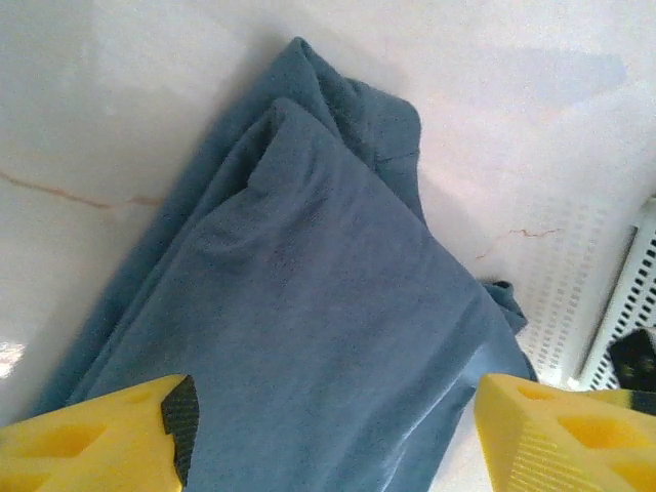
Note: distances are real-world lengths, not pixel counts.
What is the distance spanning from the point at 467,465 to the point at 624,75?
35.2cm

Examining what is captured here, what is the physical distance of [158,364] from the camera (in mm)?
117

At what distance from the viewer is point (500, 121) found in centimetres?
18.0

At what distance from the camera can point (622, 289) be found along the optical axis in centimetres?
36.6

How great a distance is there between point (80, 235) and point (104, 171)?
1.8 cm

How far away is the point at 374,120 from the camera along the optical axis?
13.7 centimetres

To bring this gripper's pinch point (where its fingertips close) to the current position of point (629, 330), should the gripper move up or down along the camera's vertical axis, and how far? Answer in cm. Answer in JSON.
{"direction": "down", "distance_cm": 4.4}

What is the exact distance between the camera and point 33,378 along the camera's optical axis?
113 millimetres

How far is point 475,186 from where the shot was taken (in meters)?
0.19

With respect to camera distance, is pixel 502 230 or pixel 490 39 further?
pixel 502 230

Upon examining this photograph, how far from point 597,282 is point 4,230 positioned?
16.27 inches

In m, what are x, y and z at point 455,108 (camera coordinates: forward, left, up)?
(0.160, -0.051, 0.055)

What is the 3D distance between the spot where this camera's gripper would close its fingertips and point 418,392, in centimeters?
9.2

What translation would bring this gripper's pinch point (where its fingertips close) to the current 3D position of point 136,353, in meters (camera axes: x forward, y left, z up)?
(0.020, 0.056, 0.004)

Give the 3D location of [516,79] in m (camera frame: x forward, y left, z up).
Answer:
(0.173, -0.081, 0.072)

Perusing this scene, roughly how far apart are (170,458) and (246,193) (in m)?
0.07

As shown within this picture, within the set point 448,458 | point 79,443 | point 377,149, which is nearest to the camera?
point 79,443

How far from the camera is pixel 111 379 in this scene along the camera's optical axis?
0.368ft

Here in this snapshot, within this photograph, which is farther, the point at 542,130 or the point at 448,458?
the point at 448,458

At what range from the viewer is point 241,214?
111mm

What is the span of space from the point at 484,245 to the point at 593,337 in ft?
0.98

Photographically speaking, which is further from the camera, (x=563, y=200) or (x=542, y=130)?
(x=563, y=200)

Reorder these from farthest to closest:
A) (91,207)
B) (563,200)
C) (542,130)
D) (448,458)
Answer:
(448,458) > (563,200) > (542,130) > (91,207)

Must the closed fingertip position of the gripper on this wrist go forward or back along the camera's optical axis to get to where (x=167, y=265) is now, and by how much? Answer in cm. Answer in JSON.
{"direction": "forward", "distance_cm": 2.2}

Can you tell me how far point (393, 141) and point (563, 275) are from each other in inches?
9.13

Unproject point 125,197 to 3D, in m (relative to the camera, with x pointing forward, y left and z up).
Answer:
(0.106, 0.054, 0.013)

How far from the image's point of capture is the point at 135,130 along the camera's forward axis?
0.10 metres
